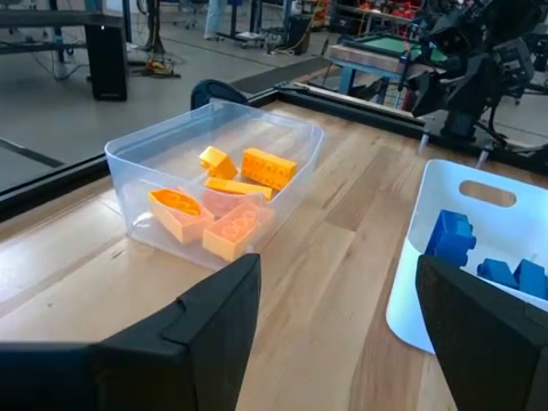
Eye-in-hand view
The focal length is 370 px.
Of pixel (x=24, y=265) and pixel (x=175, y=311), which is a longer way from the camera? pixel (x=24, y=265)
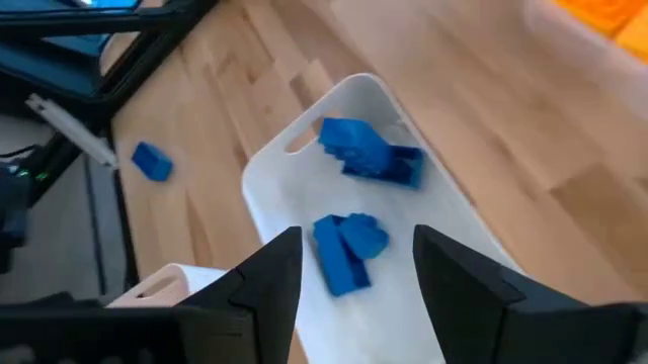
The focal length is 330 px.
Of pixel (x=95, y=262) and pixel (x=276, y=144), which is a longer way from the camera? pixel (x=95, y=262)
